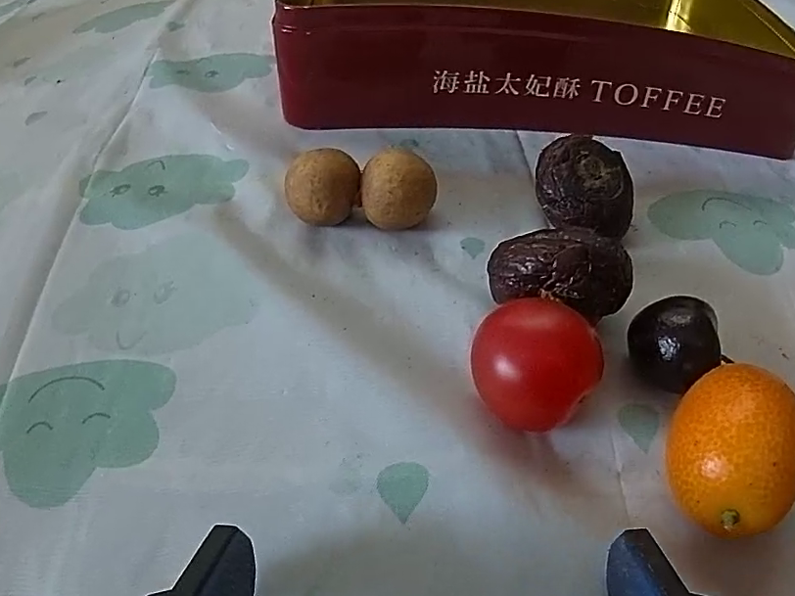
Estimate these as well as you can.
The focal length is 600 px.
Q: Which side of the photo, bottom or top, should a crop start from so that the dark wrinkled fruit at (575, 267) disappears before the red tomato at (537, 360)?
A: Top.
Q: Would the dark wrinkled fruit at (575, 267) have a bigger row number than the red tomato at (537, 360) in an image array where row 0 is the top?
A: No.
